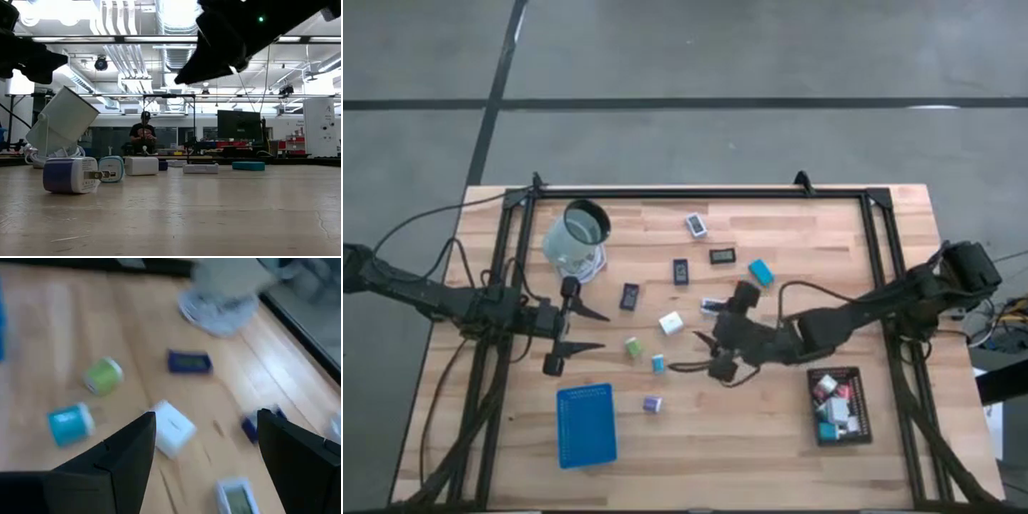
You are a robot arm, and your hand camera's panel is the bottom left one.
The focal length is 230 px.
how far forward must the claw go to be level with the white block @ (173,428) Still 4.3 in.
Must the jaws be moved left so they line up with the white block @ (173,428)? yes
